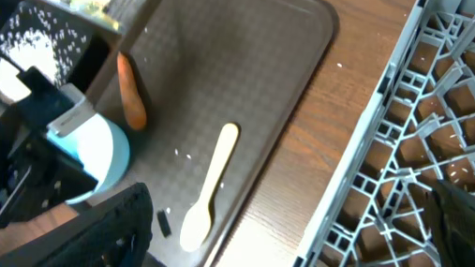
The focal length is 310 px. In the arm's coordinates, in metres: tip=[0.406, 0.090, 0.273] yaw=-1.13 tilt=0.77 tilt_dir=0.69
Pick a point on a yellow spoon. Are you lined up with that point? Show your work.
Yellow spoon: at (198, 219)
Spot straight below the gripper: (332, 199)
Offset right in the image ~ -0.173 m
Offset up in the image ~ -0.027 m
Image right, in the arm's axes = (cos(yaw), sin(yaw)) = (cos(-1.13), sin(-1.13)) = (0.427, -0.904)
Image up, in the arm's axes = (-sin(yaw), cos(yaw)) = (0.904, 0.427)
Move = offset right * image right + offset up * image up = -0.173 * (0.427, -0.904) + (-0.027) * (0.904, 0.427) = (-0.098, 0.145) m
Goal = tip + move = (0.406, 0.090) + (-0.098, 0.145) = (0.308, 0.235) m
Length of the move = sqrt((-0.098)**2 + 0.145**2) = 0.175 m
Lined up (within 0.02 m)? 0.175 >= 0.02, so no
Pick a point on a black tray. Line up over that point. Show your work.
Black tray: at (229, 37)
Spot straight below the gripper: (332, 199)
Offset right in the image ~ -0.148 m
Offset up in the image ~ 0.223 m
Image right, in the arm's axes = (cos(yaw), sin(yaw)) = (cos(-1.13), sin(-1.13)) = (0.427, -0.904)
Image up, in the arm's axes = (-sin(yaw), cos(yaw)) = (0.904, 0.427)
Move = offset right * image right + offset up * image up = -0.148 * (0.427, -0.904) + 0.223 * (0.904, 0.427) = (0.138, 0.229) m
Goal = tip + move = (0.406, 0.090) + (0.138, 0.229) = (0.544, 0.319) m
Length of the move = sqrt(0.138**2 + 0.229**2) = 0.267 m
Lined up already (within 0.02 m)? 0.267 >= 0.02, so no
